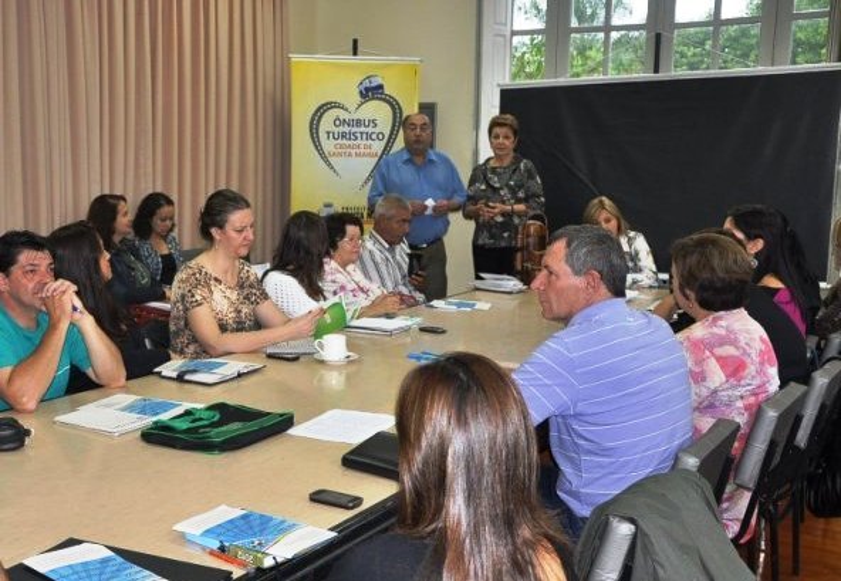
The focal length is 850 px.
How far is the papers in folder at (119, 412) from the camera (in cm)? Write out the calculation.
Opposite edges: (54, 420), (202, 404)
Real size across the line of sight: about 38.7 cm
Apparent size = sqrt((202 - 54)^2 + (420 - 404)^2) = 149 px
Depth = focal length * real size / apparent size = 850 * 38.7 / 149 = 220.8 cm
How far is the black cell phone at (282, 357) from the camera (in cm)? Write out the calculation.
Opposite edges: (265, 354), (300, 358)
Real size across the line of sight: about 12.1 cm
Apparent size = sqrt((300 - 265)^2 + (358 - 354)^2) = 35 px
Depth = focal length * real size / apparent size = 850 * 12.1 / 35 = 293.9 cm
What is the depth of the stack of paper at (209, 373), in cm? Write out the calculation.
Opposite edges: (154, 370), (259, 370)
Real size across the line of sight: about 33.2 cm
Apparent size = 259 - 154 = 105 px
Depth = focal length * real size / apparent size = 850 * 33.2 / 105 = 268.8 cm
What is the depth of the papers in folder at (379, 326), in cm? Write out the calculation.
Opposite edges: (347, 327), (420, 323)
Real size across the line of sight: about 30.1 cm
Apparent size = sqrt((420 - 347)^2 + (327 - 323)^2) = 73 px
Depth = focal length * real size / apparent size = 850 * 30.1 / 73 = 350.5 cm
